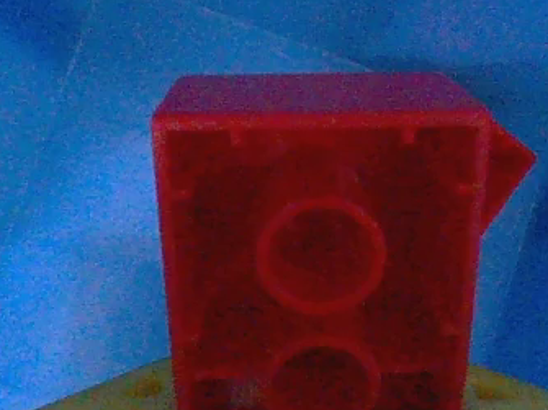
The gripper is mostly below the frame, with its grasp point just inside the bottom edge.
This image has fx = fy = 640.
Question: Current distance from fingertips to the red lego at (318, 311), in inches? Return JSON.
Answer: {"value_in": 1.4}

